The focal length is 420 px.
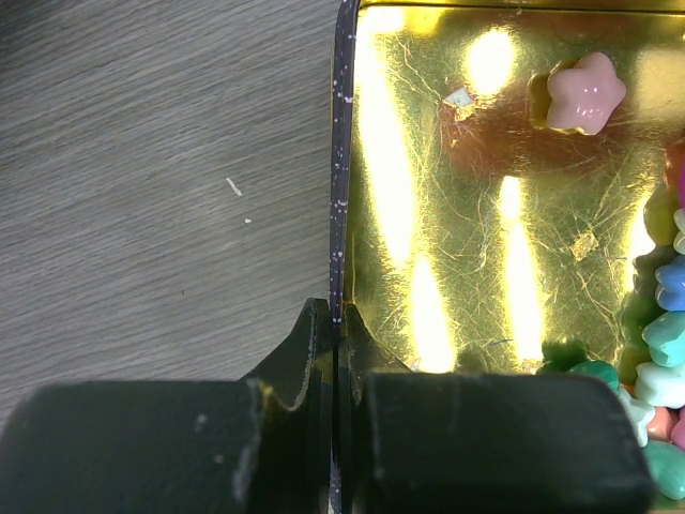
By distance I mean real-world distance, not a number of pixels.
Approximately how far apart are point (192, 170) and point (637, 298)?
0.702 feet

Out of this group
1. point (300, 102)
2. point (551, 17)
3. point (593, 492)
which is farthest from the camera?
point (300, 102)

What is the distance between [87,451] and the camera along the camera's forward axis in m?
0.031

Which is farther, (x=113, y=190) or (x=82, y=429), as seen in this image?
(x=113, y=190)

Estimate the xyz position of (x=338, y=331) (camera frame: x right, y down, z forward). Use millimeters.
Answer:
(-1, 20, 119)

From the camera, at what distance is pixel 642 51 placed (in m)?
0.170

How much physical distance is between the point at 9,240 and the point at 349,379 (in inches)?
8.69

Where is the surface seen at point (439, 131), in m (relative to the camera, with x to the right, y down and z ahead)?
(0.040, -0.054, 0.177)

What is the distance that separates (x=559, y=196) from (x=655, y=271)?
54 mm

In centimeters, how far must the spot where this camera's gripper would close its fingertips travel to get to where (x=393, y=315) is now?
4.8

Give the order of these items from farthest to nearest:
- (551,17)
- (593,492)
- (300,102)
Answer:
(300,102) > (551,17) > (593,492)

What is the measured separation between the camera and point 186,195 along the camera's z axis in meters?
0.207

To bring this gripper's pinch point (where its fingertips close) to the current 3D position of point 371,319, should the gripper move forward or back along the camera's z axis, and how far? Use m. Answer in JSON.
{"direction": "forward", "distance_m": 0.041}

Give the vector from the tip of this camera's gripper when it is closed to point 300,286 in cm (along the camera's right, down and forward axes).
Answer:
(-1.8, -0.5, 6.1)

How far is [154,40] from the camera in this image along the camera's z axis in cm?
19.9

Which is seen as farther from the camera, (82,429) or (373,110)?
(373,110)

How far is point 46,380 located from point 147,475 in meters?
0.246

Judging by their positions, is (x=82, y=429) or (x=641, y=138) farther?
(x=641, y=138)

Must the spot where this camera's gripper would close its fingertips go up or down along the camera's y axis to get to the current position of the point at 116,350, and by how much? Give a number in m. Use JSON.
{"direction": "down", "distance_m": 0.030}

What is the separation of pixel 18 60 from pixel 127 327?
141 mm

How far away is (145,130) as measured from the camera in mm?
204

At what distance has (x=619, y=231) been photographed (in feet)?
0.595

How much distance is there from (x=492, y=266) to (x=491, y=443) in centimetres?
16.4

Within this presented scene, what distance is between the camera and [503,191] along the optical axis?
18.0 cm

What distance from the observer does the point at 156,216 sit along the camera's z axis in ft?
0.686

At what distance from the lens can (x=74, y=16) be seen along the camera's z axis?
7.85 inches

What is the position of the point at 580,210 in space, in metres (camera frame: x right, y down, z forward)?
(0.103, -0.021, 0.181)
